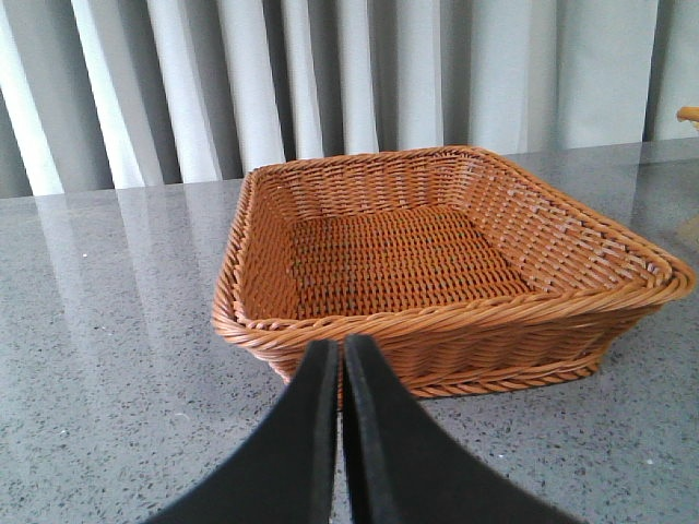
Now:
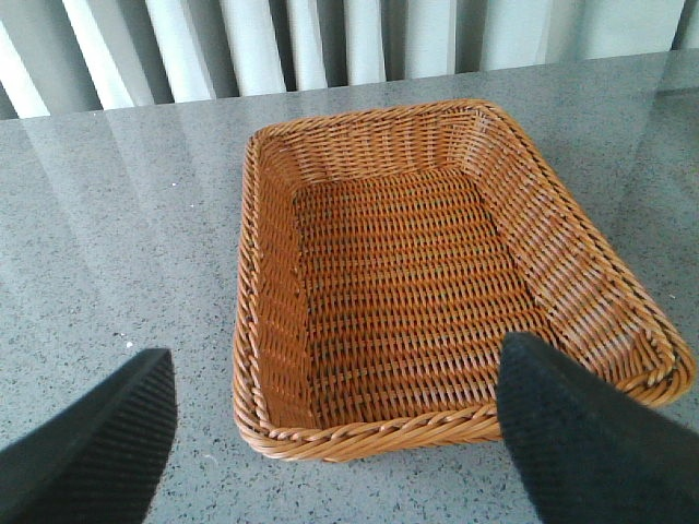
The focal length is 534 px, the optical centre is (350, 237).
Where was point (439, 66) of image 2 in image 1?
hidden
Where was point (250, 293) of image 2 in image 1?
[238, 249]
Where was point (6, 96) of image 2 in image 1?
[25, 176]
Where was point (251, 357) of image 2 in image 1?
[234, 284]
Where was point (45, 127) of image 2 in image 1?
[57, 200]
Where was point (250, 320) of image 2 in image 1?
[236, 263]
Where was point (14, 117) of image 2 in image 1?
[29, 195]
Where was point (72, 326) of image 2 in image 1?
[53, 324]
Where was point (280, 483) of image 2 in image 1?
hidden
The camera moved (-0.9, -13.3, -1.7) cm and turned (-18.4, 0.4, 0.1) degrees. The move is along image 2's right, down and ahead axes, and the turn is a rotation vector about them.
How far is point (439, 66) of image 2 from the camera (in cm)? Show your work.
Match in image 1: hidden, so can't triangulate
Depth ~ 71.5 cm
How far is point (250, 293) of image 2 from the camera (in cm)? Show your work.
Match in image 1: (238, 249)
Lens distortion: small
Without the rotation = (238, 249) rotated by (18.4, -0.4, -0.1) degrees = (229, 73)
Disparity in y = 73 - 293 = -220 px
Pixels from centre = 73 - 237 = -164 px
Depth = (focal length * move down - pixels from centre * move ahead) / disparity = (534 * (-13.3) - (-164) * (-1.7)) / (-220) = (-7102.2 - 278.8) / (-220) = -7381 / (-220) = 33.5 cm
